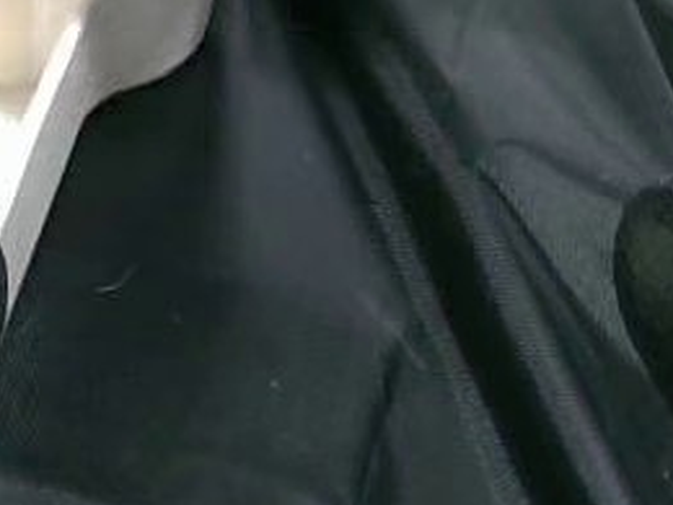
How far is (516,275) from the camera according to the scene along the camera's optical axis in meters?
0.214

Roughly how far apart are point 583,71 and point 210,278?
0.358 feet

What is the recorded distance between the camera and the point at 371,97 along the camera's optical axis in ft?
0.780

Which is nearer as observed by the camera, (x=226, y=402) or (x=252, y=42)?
(x=226, y=402)

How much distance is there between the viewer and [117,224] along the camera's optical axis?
0.207 m

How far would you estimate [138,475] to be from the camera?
0.176 metres

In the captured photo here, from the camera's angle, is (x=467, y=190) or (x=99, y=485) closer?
(x=99, y=485)

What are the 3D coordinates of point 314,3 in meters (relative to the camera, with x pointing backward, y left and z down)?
(-0.252, 0.005, -0.060)

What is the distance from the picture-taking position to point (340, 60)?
0.243m

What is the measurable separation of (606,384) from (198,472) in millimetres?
78

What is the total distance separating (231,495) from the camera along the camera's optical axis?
0.583ft

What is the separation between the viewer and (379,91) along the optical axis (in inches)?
9.41

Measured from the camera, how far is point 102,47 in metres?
0.206

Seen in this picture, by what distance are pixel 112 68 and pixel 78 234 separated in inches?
1.43

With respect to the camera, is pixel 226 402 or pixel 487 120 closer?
pixel 226 402

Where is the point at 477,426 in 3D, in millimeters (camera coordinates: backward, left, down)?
(-198, -25, 31)

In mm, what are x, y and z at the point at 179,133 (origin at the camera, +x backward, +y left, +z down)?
(-223, 33, -25)

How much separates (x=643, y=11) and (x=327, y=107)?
3.69 inches

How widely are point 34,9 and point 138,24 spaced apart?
0.070 feet

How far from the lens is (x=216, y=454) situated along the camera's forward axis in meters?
0.181

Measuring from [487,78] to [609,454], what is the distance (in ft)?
0.298
